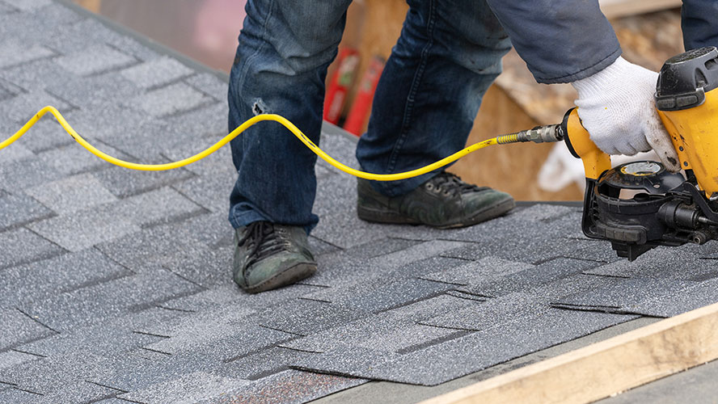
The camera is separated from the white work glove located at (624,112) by 79.1in.
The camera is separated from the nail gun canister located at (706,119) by 76.7in.
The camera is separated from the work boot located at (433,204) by 108.0in.
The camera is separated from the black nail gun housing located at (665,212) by 81.0in.
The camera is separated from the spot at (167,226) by 108.6in.
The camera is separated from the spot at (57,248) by 103.9in.
